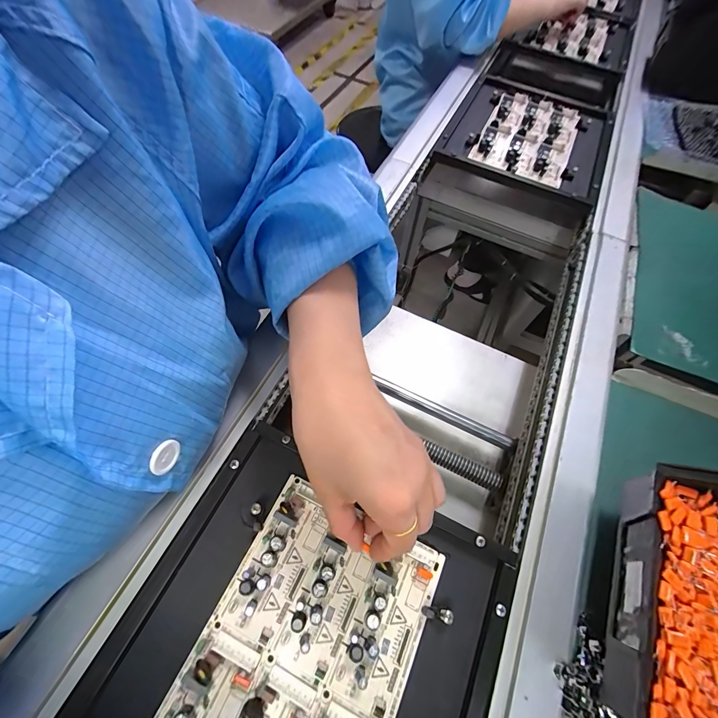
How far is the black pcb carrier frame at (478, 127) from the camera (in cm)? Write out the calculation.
Edges: (444, 131), (600, 178)
Real span ≈ 24.9 cm
Apparent span = sqrt((600 - 444)^2 + (178 - 131)^2) = 163 px
Focal length ≈ 350 px
Depth = focal length * real span / apparent span = 350 * 24.9 / 163 = 53.5 cm
